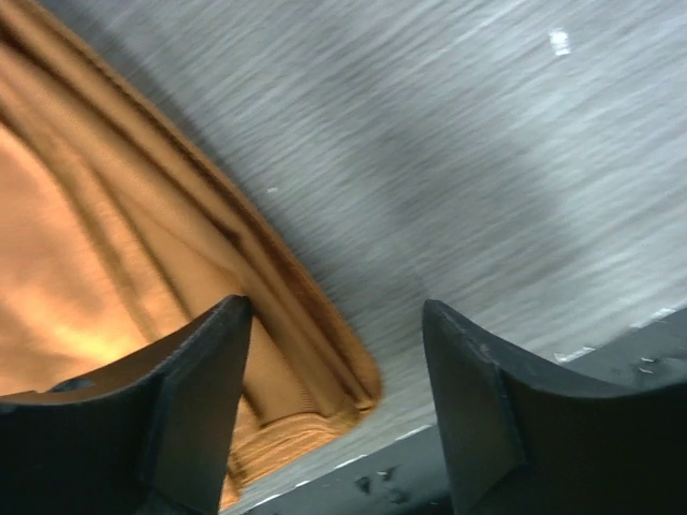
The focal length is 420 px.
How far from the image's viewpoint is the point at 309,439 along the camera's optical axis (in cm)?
16.4

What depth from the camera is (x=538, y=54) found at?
139mm

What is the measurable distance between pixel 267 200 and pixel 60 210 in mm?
84

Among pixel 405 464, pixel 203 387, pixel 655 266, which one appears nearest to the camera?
pixel 203 387

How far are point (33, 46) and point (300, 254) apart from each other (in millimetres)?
126

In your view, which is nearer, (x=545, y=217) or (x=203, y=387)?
(x=203, y=387)

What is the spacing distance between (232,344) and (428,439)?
0.085 meters

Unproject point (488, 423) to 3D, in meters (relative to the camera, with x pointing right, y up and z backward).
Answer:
(0.029, -0.033, -0.085)

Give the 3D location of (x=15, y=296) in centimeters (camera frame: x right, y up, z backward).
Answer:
(-13.9, -1.6, -17.7)

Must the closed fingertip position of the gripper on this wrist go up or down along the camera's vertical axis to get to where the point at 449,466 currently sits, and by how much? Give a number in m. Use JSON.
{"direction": "down", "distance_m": 0.040}

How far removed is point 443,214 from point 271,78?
82 millimetres

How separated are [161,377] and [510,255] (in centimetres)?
11.6

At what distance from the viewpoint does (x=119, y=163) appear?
0.157 metres

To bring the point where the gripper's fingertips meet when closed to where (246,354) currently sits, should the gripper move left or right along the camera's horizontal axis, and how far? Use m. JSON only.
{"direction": "left", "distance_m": 0.030}

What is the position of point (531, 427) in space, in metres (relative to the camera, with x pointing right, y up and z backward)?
(0.030, -0.027, -0.066)

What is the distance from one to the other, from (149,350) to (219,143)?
91mm

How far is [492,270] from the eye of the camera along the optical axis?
149 mm

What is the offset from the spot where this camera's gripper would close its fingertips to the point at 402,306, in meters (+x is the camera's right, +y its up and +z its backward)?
(0.024, 0.001, -0.006)

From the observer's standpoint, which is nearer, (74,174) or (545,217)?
(545,217)

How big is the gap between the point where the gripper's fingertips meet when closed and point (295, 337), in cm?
2.0

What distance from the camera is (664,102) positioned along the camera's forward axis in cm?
13.4

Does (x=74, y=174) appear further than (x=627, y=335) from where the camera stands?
Yes

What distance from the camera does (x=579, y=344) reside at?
0.477ft

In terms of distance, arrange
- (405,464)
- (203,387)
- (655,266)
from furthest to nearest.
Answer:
(405,464), (655,266), (203,387)

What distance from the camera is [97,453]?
57mm

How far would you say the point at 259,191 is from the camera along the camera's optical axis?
0.162 m

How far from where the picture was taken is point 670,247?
0.451 ft
